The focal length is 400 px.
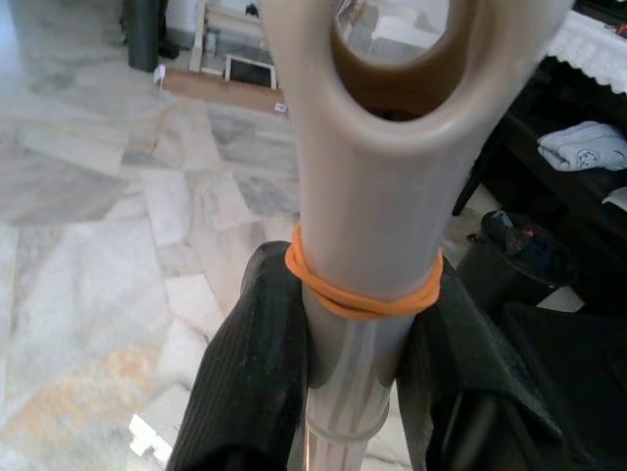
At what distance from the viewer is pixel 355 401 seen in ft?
0.29

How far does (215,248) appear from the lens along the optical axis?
1.17m

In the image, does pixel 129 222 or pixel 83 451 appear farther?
pixel 129 222

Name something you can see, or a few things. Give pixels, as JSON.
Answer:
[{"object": "orange rubber band", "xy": [362, 293]}]

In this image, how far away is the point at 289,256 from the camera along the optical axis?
67mm

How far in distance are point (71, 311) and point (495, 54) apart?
1047 mm

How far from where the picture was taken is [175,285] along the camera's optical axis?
1.04 metres

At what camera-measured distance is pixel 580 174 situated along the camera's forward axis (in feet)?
3.81

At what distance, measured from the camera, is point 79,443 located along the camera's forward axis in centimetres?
73.3

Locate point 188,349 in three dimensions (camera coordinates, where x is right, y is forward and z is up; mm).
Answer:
(-295, 920, -265)

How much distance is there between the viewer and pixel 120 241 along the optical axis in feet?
3.57

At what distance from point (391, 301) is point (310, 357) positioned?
0.065ft

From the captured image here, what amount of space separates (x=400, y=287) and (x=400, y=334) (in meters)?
0.01

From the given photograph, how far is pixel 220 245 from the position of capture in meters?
1.18

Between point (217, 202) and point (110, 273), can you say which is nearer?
point (110, 273)

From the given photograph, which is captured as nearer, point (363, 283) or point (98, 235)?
point (363, 283)

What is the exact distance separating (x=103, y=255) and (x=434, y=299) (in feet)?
3.71

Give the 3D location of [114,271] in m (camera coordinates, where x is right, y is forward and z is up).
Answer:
(-0.516, 1.016, -0.092)
